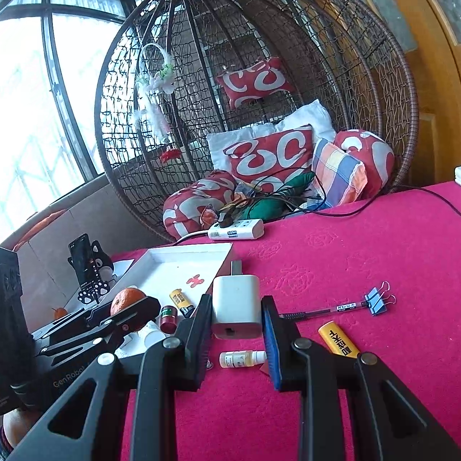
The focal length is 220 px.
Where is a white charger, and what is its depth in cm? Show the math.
Pixel: (236, 292)
Edge pixels: (212, 299), (260, 299)
Span in pixels = 260 - 212 = 48 px
Real span ≈ 2.5 cm
Distance from the camera = focal length * real span / span in pixels = 220 * 2.5 / 48 = 11.5 cm
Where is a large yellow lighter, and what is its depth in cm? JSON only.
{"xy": [333, 336], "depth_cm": 21.8}
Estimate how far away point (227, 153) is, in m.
0.895
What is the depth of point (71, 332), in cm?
15.0
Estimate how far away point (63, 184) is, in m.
0.741
